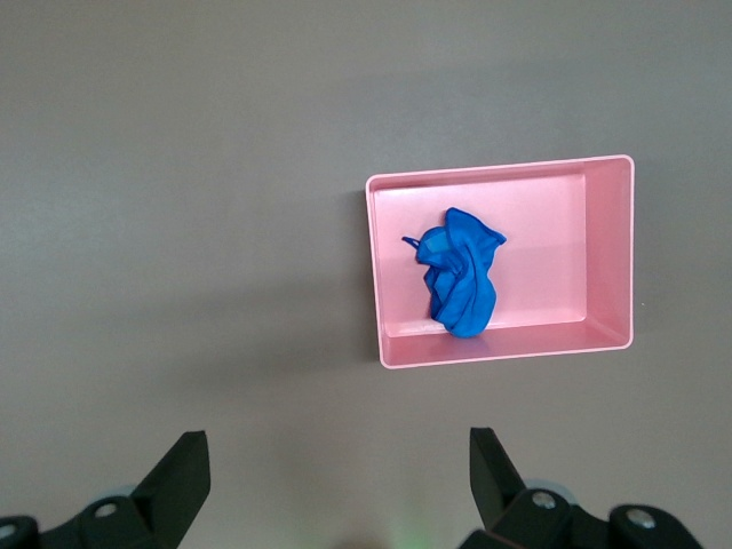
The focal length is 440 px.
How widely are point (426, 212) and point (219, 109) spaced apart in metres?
0.320

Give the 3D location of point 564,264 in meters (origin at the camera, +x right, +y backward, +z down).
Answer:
(0.282, -0.637, -0.017)

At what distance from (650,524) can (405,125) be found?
0.577 m

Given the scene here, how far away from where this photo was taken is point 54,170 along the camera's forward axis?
24.44 inches

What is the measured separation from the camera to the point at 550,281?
64.1 cm

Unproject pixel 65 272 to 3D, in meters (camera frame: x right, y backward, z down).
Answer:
(-0.445, -0.644, -0.005)

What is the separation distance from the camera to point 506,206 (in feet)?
2.051

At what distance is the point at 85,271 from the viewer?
0.644m

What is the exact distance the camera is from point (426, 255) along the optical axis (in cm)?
62.6

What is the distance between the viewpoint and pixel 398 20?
1.919 ft

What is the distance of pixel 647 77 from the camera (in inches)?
23.38

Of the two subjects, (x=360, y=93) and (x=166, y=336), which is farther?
(x=166, y=336)

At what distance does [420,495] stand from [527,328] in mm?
315

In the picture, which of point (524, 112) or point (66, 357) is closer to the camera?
point (524, 112)

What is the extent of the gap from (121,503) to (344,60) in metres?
0.599

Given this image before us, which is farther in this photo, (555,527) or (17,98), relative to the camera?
(17,98)

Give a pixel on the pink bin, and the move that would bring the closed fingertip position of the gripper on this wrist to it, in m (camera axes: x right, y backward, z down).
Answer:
[607, 254], offset (0.331, -0.425, -0.089)

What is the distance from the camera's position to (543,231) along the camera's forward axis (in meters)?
0.630
